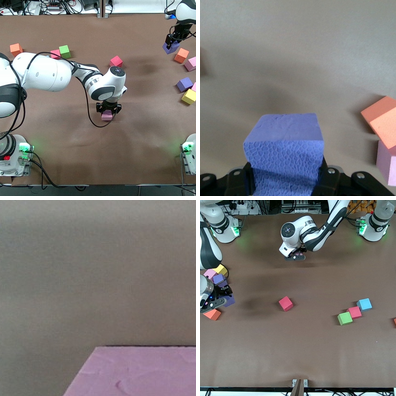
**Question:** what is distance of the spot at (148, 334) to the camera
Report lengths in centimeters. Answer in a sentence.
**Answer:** In camera coordinates, the spot at (148, 334) has a depth of 16.8 cm.

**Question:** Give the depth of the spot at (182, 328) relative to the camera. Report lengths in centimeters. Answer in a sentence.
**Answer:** Judging by eye, the spot at (182, 328) is 16.2 cm from the camera.

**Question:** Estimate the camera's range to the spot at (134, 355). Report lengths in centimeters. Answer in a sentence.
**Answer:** The spot at (134, 355) appears at a camera distance of 16.2 cm.

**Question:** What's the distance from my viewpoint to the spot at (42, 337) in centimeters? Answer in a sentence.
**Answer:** The distance between the lens and the spot at (42, 337) is 18.5 cm.

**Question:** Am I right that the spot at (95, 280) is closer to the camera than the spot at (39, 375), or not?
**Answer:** yep

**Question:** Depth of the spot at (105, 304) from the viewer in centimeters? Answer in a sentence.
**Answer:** The camera sees the spot at (105, 304) at a depth of 16.9 cm.

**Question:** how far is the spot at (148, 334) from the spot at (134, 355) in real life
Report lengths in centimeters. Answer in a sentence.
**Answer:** The segment joining the spot at (134, 355) and the spot at (148, 334) has a length of 1.3 cm.

